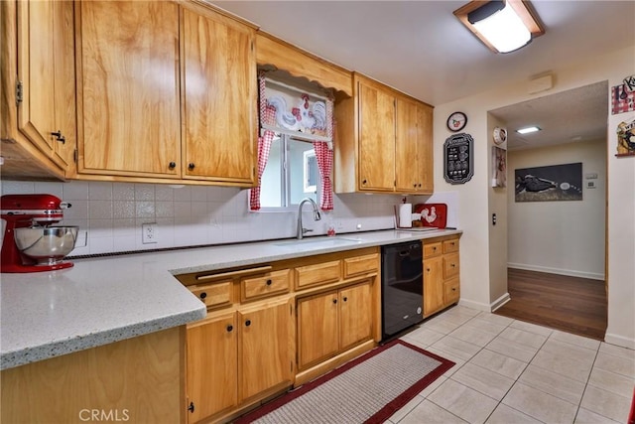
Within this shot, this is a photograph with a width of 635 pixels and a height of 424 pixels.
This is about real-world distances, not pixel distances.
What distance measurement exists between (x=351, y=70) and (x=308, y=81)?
1.38ft

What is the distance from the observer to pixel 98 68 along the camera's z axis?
4.41 feet

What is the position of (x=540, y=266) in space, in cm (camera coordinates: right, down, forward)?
(376, 92, 466)

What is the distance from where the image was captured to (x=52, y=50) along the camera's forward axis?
3.24 ft

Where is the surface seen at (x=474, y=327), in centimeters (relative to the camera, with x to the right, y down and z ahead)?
(148, 108, 260)

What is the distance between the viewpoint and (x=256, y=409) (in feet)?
5.20

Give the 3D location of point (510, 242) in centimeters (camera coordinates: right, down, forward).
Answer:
(347, 55, 498)

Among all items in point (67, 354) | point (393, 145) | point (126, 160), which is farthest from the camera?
point (393, 145)

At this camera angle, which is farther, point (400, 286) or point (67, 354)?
point (400, 286)

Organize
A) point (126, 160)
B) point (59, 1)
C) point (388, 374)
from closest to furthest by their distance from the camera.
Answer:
point (59, 1)
point (126, 160)
point (388, 374)

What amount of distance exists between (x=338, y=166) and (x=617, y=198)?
2.25 m

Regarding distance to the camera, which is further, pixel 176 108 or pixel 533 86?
pixel 533 86

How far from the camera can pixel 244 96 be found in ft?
5.90

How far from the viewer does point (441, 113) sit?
333 cm

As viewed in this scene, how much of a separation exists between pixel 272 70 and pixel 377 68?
93 centimetres

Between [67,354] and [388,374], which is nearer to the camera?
[67,354]

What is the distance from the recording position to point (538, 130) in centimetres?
363

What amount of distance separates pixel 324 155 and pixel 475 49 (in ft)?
4.68

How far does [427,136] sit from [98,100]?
309 cm

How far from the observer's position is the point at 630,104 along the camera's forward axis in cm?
212

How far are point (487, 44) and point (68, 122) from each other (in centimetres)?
259

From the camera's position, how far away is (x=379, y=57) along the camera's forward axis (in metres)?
2.24

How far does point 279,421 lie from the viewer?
4.90ft
